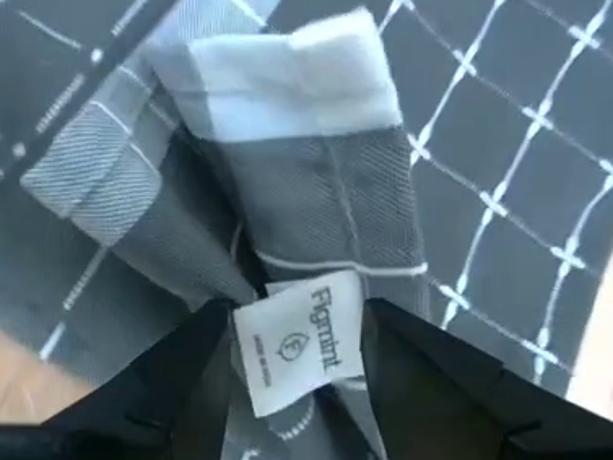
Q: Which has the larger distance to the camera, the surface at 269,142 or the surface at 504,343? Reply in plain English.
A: Looks like the surface at 504,343.
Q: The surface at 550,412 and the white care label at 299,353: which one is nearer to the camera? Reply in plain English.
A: The surface at 550,412, by the look of it.
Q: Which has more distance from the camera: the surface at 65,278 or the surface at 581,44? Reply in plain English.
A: That would be the surface at 581,44.
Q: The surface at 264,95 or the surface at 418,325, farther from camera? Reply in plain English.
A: The surface at 264,95 lies farther out.
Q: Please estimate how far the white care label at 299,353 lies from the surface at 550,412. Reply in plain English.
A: It comes to 67 mm.
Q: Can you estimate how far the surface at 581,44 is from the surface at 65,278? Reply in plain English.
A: My estimate is 201 mm.
